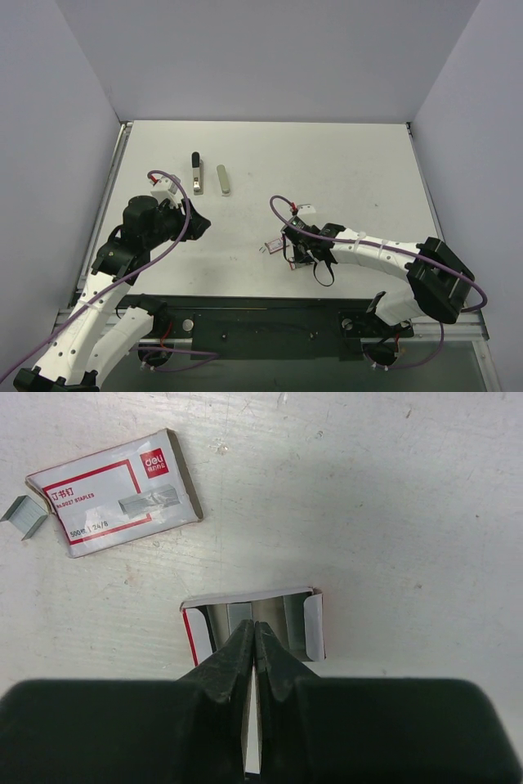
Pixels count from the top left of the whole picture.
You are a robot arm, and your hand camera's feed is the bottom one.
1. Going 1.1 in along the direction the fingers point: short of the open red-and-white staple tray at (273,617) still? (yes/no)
no
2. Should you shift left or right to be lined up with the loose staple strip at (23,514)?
left
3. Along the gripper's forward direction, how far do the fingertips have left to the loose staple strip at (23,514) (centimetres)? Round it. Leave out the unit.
4
